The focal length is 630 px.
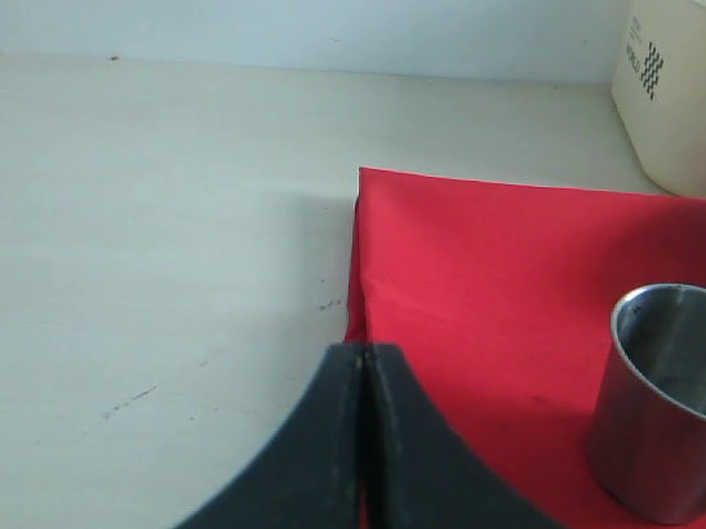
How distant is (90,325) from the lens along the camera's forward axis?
14.27 inches

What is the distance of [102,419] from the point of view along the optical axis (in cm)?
31.6

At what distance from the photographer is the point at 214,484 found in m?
0.293

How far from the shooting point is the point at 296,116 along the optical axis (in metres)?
0.566

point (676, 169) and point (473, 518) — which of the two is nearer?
point (473, 518)

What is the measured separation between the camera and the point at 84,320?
1.200 feet

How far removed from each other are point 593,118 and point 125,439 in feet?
1.604

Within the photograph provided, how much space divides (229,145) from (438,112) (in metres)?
0.198

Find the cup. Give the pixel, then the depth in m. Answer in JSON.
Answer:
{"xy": [692, 391], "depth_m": 0.301}

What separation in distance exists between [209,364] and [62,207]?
187 mm

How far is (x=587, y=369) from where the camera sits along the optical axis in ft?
1.129

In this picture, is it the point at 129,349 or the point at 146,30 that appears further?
the point at 146,30

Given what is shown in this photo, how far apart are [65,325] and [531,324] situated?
0.262m

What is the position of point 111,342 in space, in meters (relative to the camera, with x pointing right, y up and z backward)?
(-0.132, -0.042, -0.354)

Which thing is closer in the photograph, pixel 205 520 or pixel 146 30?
pixel 205 520

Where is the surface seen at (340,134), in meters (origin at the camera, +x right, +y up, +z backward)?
(-0.011, 0.113, -0.545)

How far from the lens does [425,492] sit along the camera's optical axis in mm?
72

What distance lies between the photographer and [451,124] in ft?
1.868
